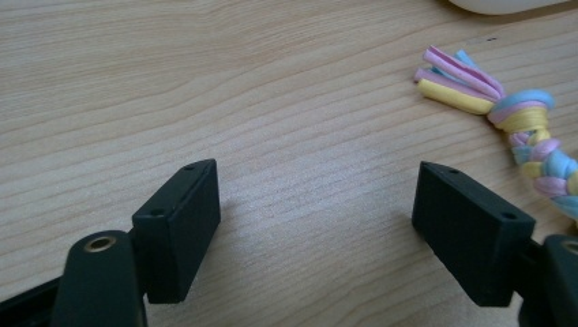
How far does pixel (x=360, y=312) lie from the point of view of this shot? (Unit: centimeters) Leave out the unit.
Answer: 9.5
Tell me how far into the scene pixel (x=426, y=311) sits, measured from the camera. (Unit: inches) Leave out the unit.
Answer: 3.7
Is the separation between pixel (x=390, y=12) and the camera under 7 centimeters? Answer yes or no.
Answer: No
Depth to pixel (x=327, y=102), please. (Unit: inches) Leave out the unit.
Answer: 5.3
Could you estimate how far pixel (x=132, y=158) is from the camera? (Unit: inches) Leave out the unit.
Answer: 4.7
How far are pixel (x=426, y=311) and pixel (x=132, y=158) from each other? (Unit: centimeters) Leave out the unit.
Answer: 12.2
